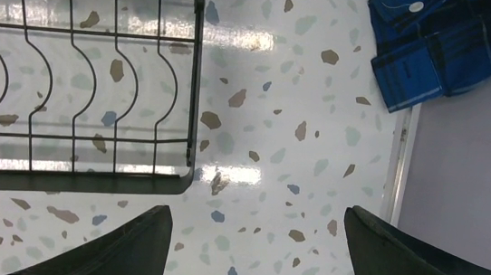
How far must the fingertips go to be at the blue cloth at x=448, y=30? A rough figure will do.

~295 mm

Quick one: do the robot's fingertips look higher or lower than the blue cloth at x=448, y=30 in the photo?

lower

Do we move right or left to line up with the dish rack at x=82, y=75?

left

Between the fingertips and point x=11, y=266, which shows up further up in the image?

the fingertips

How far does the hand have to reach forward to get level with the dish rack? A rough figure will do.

~190 mm

